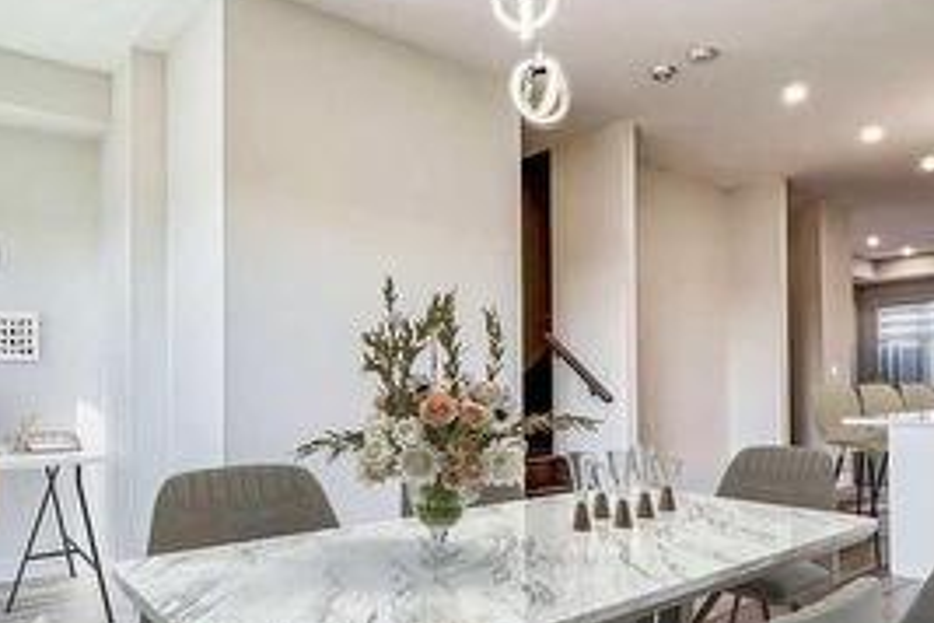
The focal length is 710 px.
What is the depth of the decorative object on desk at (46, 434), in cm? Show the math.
Edges: (13, 433), (80, 449)
Actual span ~ 38.6 cm
Span in pixels = sqrt((80 - 13)**2 + (449 - 433)**2) = 69 px
Depth = focal length * actual span / span in pixels = 710 * 38.6 / 69 = 397.2 cm
